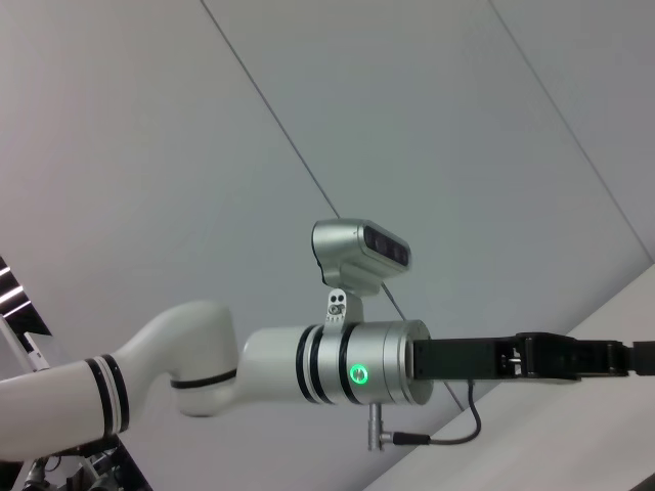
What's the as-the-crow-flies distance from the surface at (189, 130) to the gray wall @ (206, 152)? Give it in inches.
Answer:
approximately 1.5 inches
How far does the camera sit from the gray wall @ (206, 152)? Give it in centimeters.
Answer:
approximately 85.6 centimeters
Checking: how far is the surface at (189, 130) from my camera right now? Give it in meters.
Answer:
approximately 0.852 meters
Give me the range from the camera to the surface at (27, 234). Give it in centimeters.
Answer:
approximately 81.1 centimeters
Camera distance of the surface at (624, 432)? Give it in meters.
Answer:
approximately 0.575 meters
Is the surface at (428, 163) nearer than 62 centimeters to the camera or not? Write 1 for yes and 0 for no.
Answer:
0
